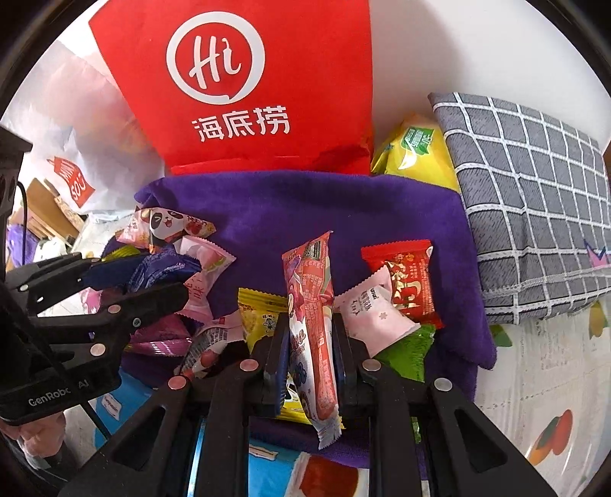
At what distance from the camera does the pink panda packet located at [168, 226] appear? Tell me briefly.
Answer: Depth: 18.0 cm.
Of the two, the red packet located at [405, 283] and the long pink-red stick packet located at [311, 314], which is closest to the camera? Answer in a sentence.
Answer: The long pink-red stick packet is in front.
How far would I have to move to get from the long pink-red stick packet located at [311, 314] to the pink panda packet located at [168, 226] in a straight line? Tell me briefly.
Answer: roughly 15.8 cm
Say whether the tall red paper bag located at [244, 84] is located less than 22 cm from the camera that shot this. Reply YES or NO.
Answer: YES.
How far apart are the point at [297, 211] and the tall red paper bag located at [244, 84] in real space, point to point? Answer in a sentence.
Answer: I get 12.4 cm.
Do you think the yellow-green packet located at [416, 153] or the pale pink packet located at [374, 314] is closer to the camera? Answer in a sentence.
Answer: The nearer one is the pale pink packet.
